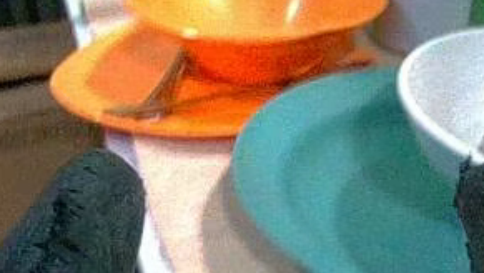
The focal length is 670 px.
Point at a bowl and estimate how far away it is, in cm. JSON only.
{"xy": [258, 19], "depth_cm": 55.4}
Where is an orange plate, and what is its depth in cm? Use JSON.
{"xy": [117, 69], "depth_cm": 50.1}
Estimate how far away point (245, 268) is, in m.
0.322
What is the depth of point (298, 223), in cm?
31.5
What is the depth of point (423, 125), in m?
0.303
